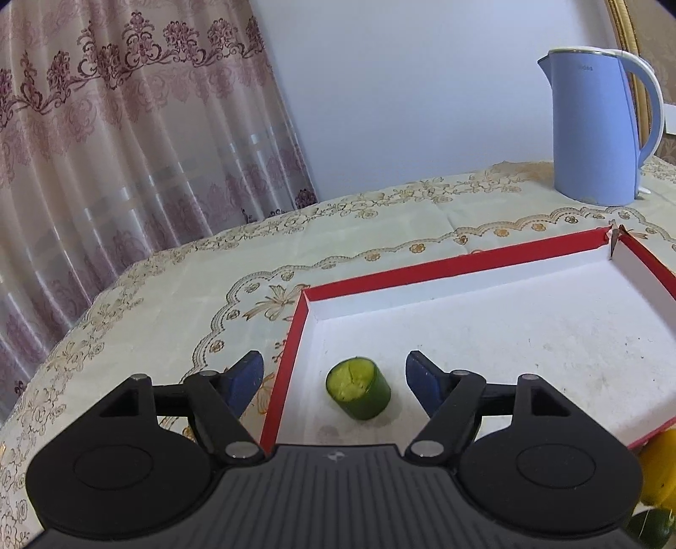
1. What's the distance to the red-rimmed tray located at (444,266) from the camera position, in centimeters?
25 cm.
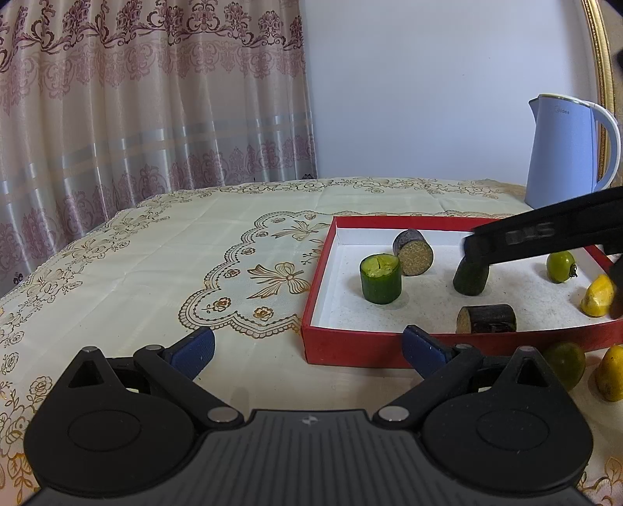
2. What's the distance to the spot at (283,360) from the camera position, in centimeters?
19 cm.
